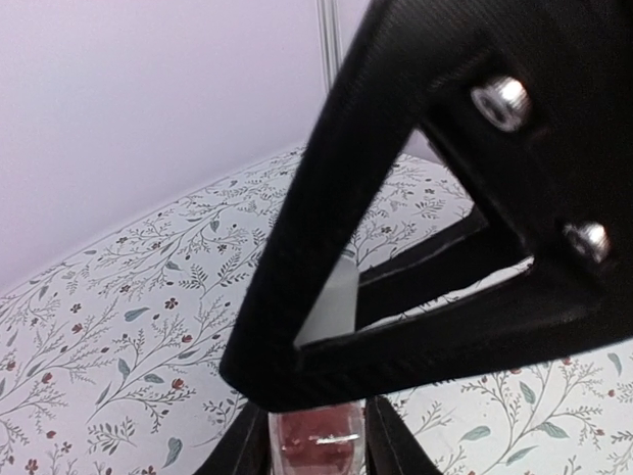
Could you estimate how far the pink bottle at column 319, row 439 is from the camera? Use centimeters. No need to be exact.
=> Estimated at 7cm.
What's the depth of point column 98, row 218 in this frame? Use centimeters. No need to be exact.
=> Estimated at 50cm.
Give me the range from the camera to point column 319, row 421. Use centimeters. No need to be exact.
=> About 7cm from the camera.
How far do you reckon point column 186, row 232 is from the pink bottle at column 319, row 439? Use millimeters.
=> My estimate is 457mm.
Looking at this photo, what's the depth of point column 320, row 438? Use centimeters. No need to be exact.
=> Estimated at 7cm.
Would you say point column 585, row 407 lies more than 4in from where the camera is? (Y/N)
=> Y
